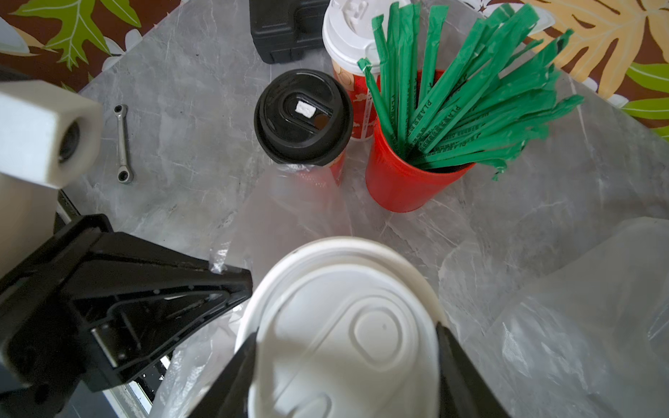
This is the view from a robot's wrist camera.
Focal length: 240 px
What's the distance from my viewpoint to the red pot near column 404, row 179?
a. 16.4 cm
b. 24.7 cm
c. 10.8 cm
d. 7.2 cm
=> b
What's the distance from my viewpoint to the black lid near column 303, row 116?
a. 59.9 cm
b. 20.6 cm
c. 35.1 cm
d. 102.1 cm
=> b
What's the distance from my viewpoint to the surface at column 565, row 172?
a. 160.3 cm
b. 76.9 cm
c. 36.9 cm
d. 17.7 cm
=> c
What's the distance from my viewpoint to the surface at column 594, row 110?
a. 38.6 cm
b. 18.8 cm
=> a
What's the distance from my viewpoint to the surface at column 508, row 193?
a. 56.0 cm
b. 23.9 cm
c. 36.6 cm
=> c
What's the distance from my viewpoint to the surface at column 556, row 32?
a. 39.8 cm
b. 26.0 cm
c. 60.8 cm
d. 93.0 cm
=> a
